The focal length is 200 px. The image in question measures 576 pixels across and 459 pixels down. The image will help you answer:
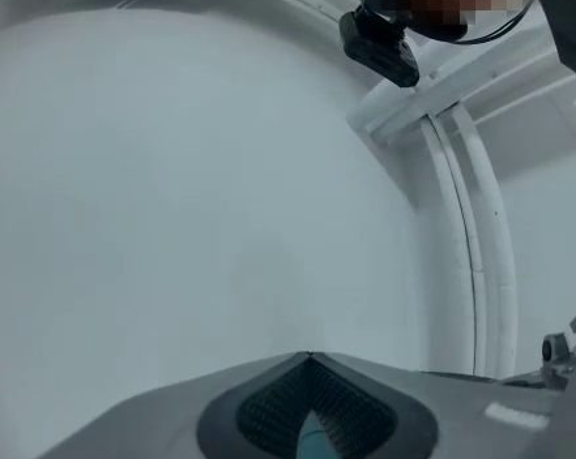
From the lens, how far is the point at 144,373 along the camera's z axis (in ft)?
1.190

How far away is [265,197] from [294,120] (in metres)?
0.422

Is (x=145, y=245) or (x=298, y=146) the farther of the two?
(x=298, y=146)

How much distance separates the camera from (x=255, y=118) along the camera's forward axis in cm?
73.9

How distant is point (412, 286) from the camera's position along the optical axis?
892mm

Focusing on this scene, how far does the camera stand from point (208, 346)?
1.495 feet

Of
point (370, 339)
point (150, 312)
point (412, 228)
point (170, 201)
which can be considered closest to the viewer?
point (150, 312)

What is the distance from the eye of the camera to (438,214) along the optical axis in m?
0.958

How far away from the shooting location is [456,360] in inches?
23.35

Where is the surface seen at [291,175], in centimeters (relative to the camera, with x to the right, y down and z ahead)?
(1.3, -20.4, 73.3)

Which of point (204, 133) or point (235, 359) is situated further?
point (204, 133)

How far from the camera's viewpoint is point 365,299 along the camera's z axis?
726mm

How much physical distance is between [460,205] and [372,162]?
0.501 m

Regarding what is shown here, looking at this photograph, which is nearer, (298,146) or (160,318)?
(160,318)

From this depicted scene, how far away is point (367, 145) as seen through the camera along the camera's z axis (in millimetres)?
1034

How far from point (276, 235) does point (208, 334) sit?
1.173ft

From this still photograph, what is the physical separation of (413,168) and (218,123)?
1160 millimetres

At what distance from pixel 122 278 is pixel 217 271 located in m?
0.253

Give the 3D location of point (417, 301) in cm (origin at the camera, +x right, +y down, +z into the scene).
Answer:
(69.7, 38.1, 88.5)

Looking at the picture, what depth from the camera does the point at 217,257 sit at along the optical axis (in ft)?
1.774

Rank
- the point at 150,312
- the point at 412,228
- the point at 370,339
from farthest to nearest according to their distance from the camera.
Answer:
the point at 412,228 > the point at 370,339 > the point at 150,312

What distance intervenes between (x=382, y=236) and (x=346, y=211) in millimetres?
234

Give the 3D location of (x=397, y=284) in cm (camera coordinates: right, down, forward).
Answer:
(53.0, 26.2, 84.0)
